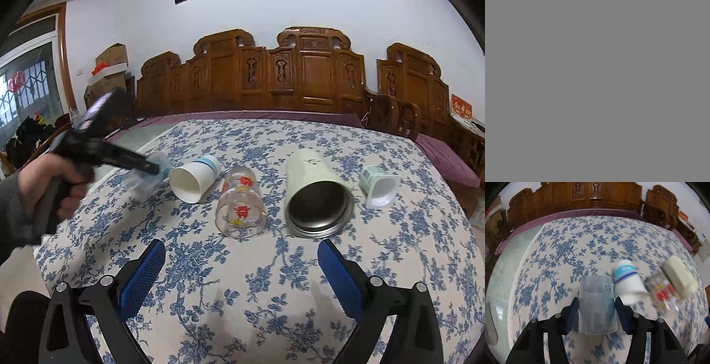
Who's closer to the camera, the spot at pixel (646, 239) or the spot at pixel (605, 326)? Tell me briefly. The spot at pixel (605, 326), by the look of it.
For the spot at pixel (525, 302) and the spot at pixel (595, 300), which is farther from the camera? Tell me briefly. The spot at pixel (525, 302), by depth.
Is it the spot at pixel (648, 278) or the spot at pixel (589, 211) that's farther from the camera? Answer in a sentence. The spot at pixel (589, 211) is further away.
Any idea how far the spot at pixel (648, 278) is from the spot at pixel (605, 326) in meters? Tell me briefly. Roughly 0.198 meters.
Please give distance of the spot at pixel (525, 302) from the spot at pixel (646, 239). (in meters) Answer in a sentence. My estimate is 0.512 meters.
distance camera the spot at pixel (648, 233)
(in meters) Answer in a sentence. Its depth is about 0.357 meters.
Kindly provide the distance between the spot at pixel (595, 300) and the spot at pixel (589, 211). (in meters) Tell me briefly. ~0.993 meters
